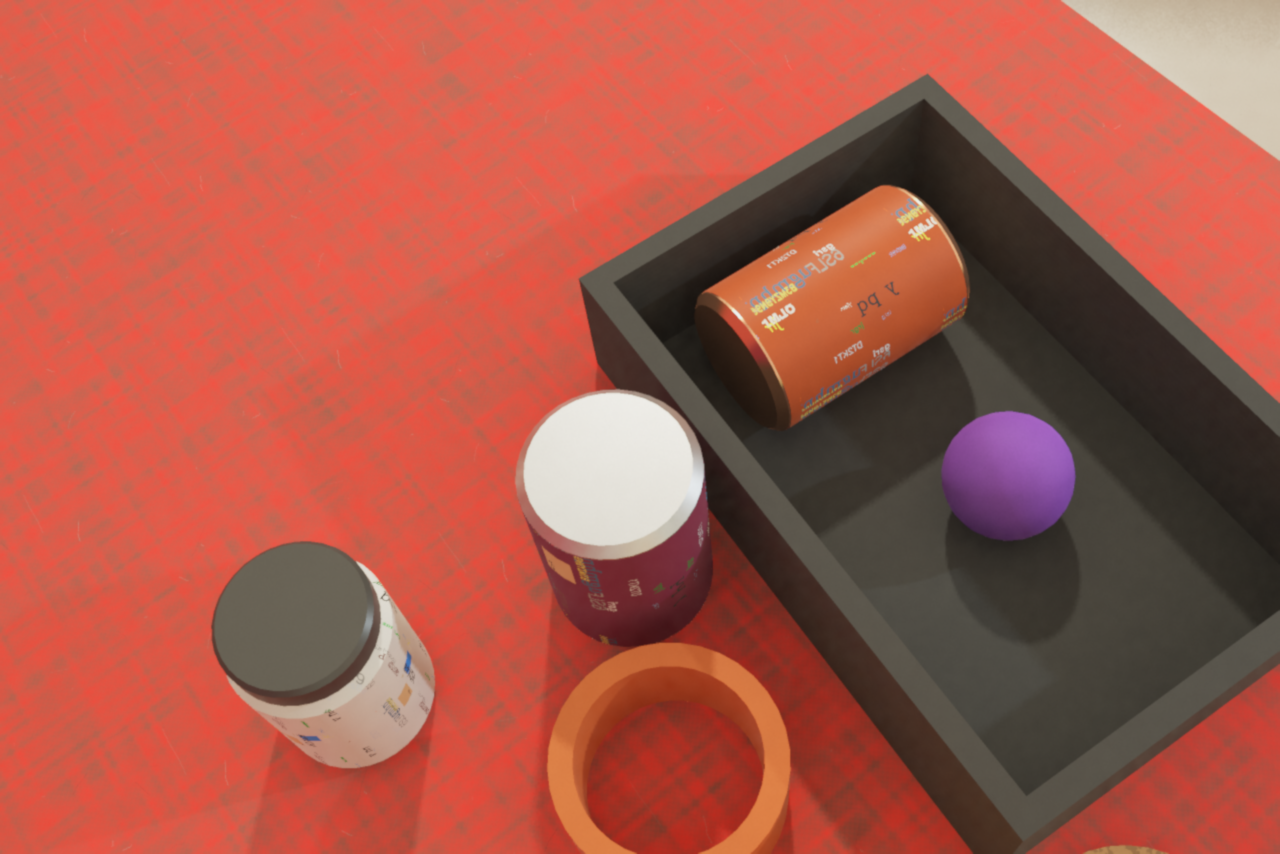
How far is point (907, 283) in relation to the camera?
0.599 metres

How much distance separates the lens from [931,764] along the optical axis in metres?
0.529

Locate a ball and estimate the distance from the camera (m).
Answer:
[1008, 476], 0.564 m

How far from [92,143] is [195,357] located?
171mm

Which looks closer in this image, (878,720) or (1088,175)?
(878,720)

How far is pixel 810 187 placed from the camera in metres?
0.641

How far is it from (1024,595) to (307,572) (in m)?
0.309

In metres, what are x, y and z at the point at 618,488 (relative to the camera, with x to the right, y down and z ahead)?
(-0.008, 0.024, 0.517)

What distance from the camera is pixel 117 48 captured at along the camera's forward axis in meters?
0.806

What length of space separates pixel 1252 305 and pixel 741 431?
10.20 inches

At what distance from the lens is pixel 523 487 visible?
1.710 ft

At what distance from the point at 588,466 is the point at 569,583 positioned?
5.4cm

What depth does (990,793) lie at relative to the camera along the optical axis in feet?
1.592

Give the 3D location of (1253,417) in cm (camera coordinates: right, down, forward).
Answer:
(25.1, -0.4, 55.0)

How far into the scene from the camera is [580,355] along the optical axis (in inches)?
26.61

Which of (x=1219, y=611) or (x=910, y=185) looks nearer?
(x=1219, y=611)

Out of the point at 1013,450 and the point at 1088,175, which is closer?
the point at 1013,450

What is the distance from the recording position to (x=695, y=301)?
0.659m
